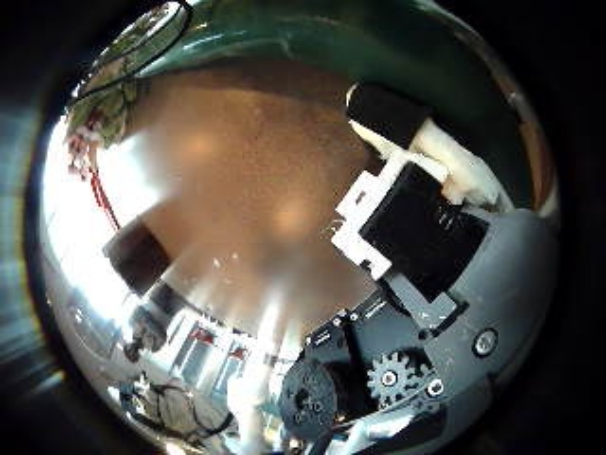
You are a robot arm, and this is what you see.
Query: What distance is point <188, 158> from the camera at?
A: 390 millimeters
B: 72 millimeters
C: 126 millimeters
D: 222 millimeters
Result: B
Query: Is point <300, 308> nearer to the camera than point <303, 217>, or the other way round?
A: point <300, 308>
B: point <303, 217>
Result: B
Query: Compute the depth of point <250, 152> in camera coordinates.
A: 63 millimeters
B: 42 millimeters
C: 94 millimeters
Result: A
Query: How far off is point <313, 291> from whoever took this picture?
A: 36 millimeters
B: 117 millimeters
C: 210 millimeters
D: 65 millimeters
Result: B
